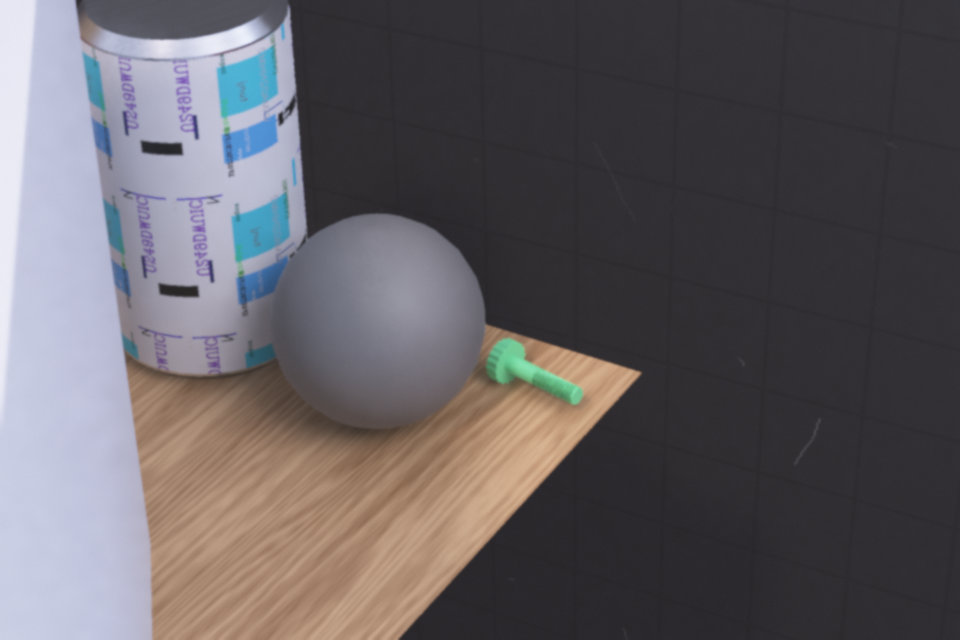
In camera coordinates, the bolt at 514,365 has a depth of 67.7 cm.
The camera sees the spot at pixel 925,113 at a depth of 75.5 cm.
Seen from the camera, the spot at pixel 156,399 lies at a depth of 68.2 cm.
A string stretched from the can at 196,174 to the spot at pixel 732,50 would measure 23.2 cm.
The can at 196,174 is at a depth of 64.4 cm.
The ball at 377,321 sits 62.3 cm from the camera.
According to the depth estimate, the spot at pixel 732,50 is 78.0 cm from the camera.
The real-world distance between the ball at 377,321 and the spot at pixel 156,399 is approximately 9.8 cm.
